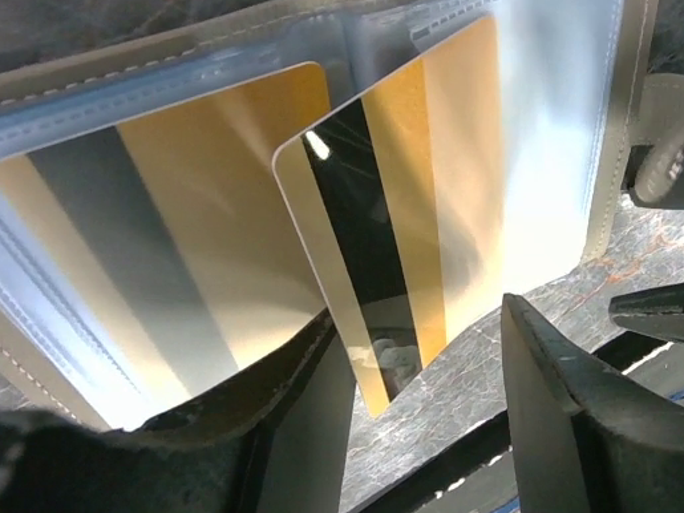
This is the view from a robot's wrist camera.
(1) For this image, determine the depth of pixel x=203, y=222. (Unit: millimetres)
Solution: 119
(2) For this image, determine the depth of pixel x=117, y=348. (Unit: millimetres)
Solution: 133
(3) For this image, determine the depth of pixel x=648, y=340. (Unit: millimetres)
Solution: 244
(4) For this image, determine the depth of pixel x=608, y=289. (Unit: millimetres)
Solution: 202
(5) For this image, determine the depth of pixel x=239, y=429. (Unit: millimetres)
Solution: 70
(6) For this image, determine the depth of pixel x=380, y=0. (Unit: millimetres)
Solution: 108
